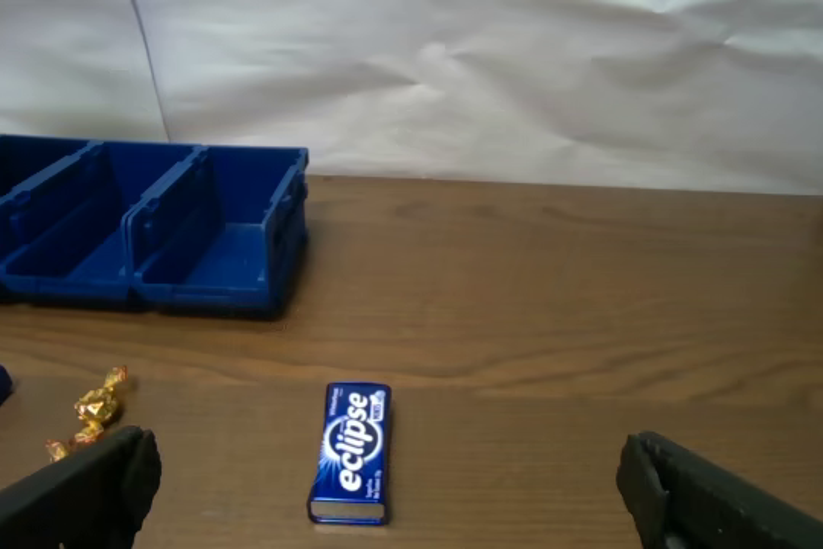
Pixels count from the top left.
Given the blue mint box at pixel [346, 497] and the gold-wrapped candy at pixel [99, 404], the object closer to the gripper's fingertips is the blue mint box.
The side of the image the blue mint box at pixel [346, 497] must move toward to reach the blue tray at pixel [127, 221] is the left.
In image terms, the vertical direction the gold-wrapped candy must move to reach the blue tray at pixel [127, 221] is up.
